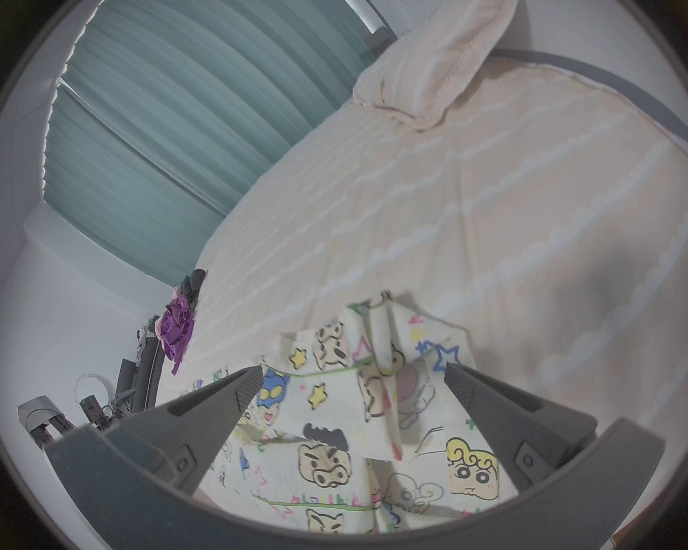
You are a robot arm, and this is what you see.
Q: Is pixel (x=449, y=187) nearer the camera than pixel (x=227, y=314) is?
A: Yes
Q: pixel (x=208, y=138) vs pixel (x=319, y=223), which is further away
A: pixel (x=208, y=138)
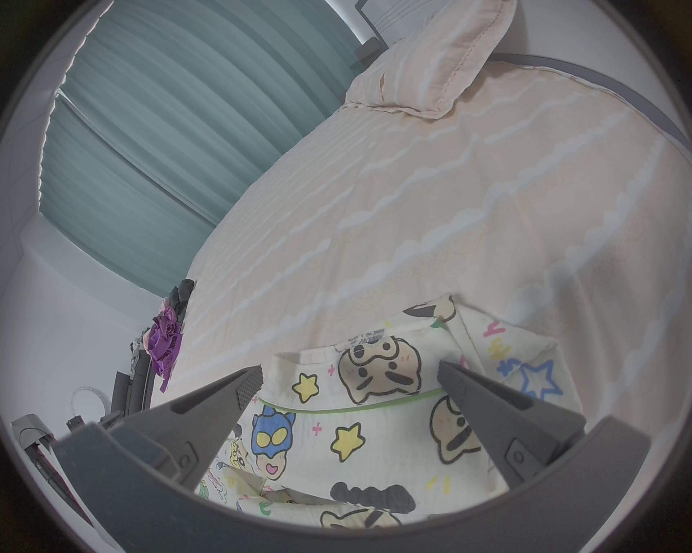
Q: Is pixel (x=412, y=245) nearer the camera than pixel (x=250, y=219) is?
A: Yes
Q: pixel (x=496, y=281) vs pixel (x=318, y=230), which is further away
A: pixel (x=318, y=230)
